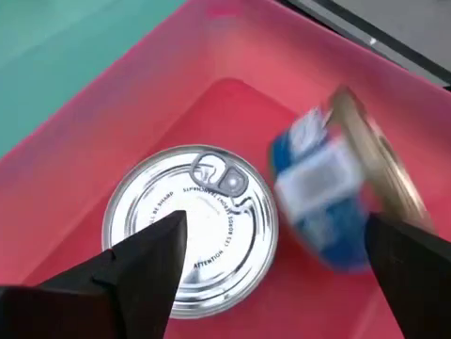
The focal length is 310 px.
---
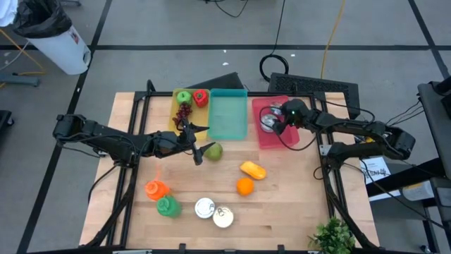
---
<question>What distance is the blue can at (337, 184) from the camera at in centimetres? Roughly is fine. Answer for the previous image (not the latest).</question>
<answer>~12 cm.</answer>
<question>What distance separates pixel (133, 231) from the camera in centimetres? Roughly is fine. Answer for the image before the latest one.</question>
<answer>~15 cm.</answer>
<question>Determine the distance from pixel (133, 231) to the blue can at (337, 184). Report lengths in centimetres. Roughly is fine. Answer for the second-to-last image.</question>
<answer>~10 cm.</answer>
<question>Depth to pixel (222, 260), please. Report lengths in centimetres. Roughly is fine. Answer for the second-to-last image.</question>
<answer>~14 cm.</answer>
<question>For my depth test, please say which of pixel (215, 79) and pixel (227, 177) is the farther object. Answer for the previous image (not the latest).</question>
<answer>Pixel (215, 79).</answer>
